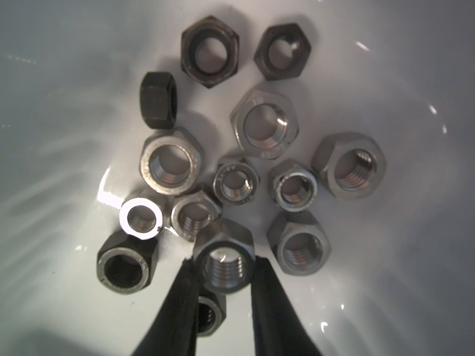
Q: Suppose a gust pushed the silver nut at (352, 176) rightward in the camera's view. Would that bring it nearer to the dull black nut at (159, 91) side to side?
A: no
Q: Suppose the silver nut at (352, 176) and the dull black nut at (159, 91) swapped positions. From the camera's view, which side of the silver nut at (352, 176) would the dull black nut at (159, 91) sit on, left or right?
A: right
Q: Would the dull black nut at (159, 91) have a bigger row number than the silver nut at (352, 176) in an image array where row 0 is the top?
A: no
